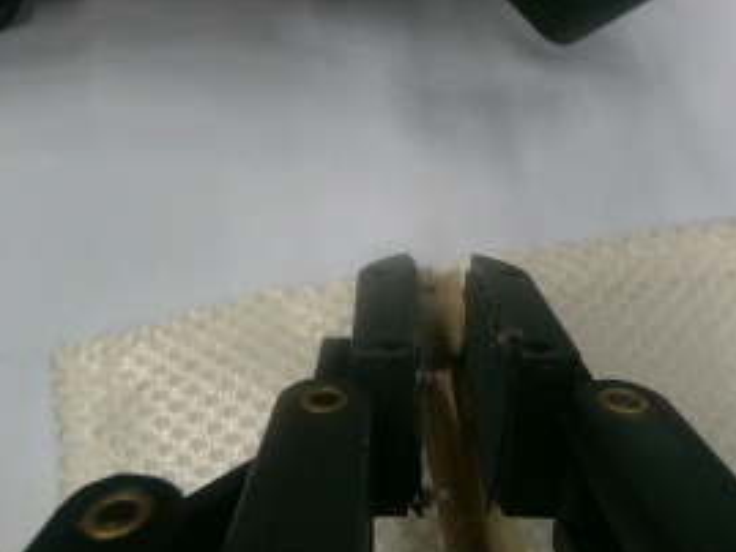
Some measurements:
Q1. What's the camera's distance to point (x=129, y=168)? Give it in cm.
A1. about 16.0 cm

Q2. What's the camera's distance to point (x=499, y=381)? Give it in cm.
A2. about 7.6 cm

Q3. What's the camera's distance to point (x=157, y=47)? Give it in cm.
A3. about 17.7 cm

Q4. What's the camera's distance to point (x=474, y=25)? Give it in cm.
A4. about 17.6 cm

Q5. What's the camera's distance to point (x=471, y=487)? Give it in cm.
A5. about 9.4 cm

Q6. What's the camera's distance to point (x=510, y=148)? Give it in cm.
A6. about 15.7 cm

